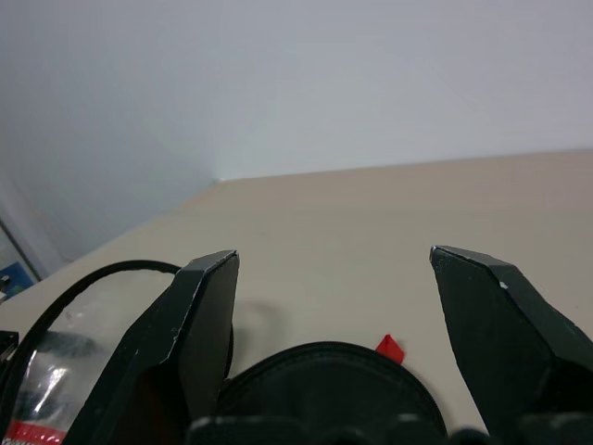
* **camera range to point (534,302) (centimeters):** 6.6
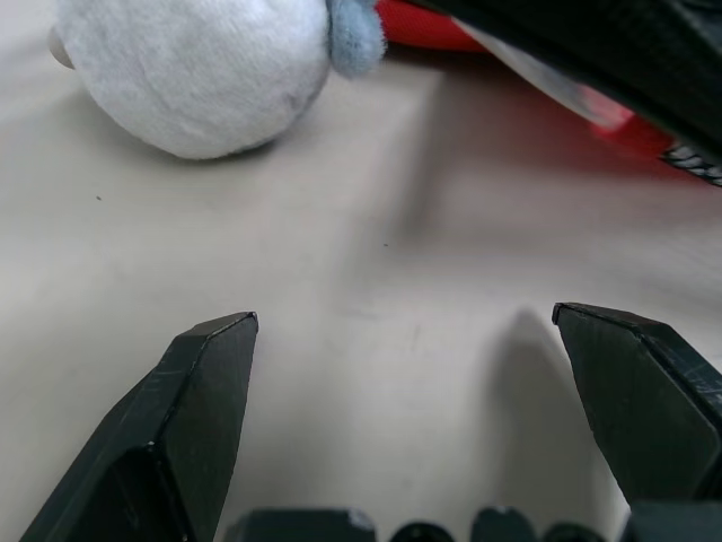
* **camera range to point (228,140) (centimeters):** 13.1
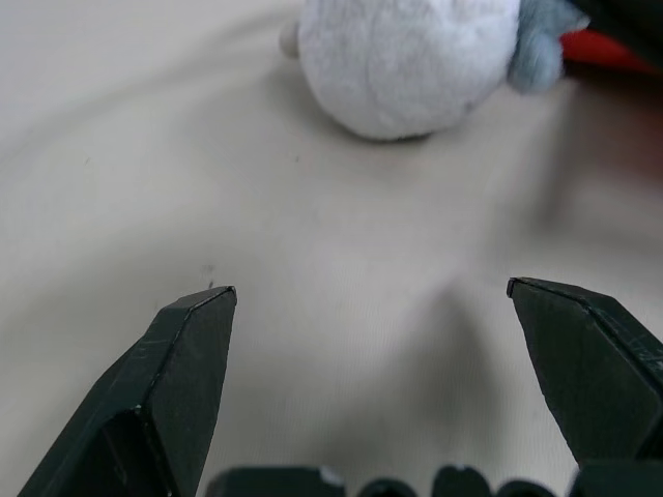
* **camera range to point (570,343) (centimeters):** 8.0
